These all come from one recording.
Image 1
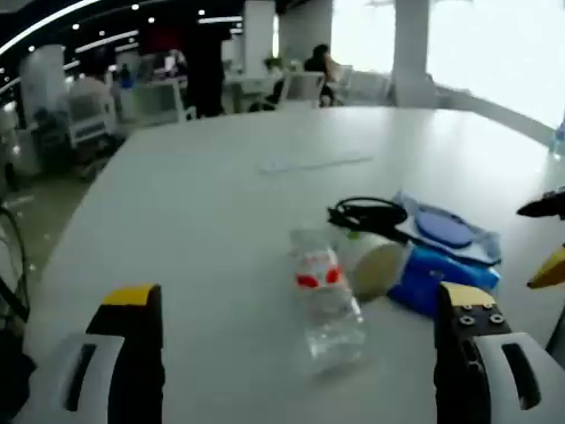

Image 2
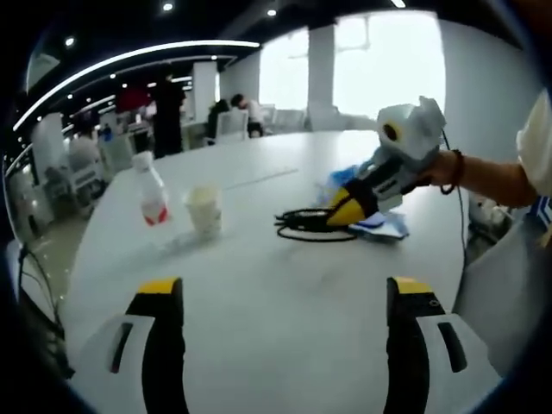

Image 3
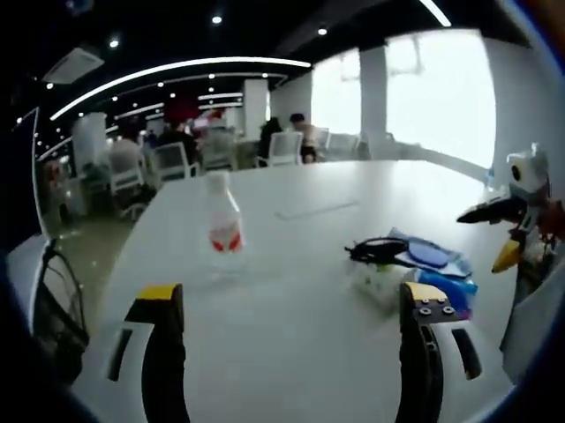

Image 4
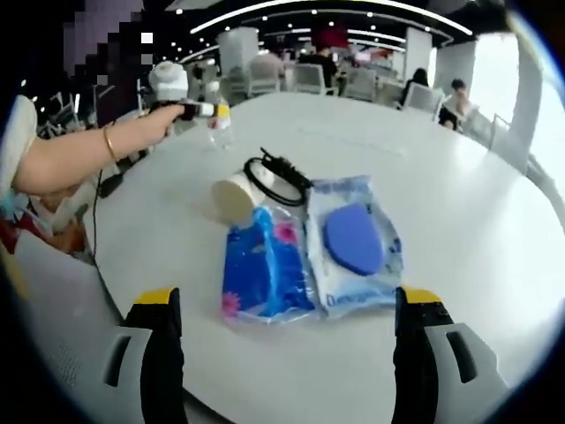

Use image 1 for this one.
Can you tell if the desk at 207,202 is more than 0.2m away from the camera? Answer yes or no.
yes
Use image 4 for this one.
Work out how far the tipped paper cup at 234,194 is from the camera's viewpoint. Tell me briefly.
Its depth is about 0.233m.
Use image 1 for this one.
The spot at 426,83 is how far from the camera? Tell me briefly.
Maybe 1.318m.
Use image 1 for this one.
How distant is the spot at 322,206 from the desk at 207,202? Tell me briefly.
It's about 0.204m.
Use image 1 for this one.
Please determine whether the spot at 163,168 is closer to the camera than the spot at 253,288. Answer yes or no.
no
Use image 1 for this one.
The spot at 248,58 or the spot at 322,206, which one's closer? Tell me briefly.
The spot at 322,206 is the nearer one.
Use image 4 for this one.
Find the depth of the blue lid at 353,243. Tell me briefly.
About 0.215m.
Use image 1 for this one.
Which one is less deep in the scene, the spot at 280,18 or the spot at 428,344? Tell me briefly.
The nearer one is the spot at 428,344.
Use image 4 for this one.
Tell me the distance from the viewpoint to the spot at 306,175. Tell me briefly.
Close to 0.343m.
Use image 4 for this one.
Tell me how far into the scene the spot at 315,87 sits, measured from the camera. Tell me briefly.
About 2.013m from the camera.
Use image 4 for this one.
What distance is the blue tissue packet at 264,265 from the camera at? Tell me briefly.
About 0.182m.
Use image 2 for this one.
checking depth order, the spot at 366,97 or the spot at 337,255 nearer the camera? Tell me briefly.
The spot at 337,255 is in front.
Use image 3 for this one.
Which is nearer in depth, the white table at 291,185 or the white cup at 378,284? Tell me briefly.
The white cup, by the look of it.
